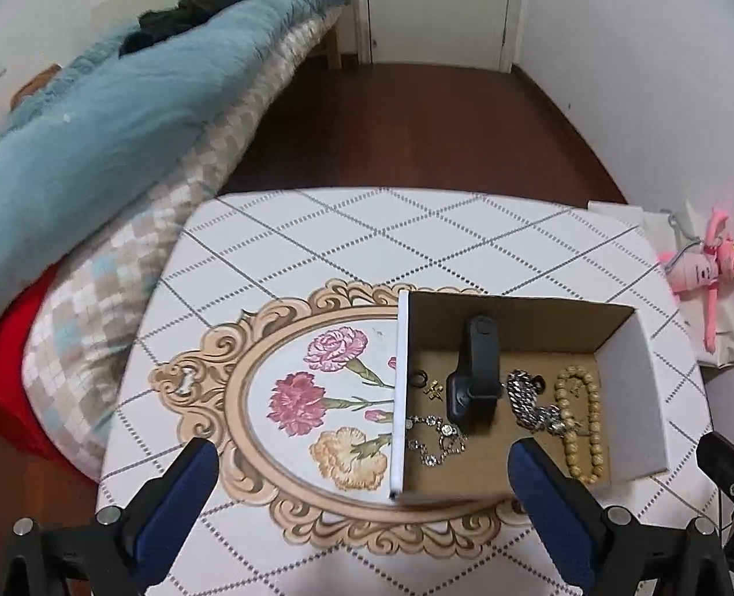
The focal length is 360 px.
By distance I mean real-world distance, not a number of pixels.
How far does the point at [338, 226] sit from the point at [241, 282]? Round it. Reply in plain English. ~11 centimeters
For this image, determine the depth of the open cardboard box @ [641, 401]. Round it. Reply in plain English. It's roughly 18 centimeters from the lens.
what is distance of the black watch to the camera
Round it. Reply in plain English. It's roughly 20 centimeters from the lens.
As seen in the photo, which lies farther from the camera: the white diamond-pattern table @ [387, 234] or the point at [376, 56]? Reply in plain English. My answer is the point at [376, 56].
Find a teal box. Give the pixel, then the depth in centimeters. I don't see the teal box anywhere in the frame.
What depth does the camera see the point at [308, 419] at? Round it. Reply in plain English. About 24 centimeters.
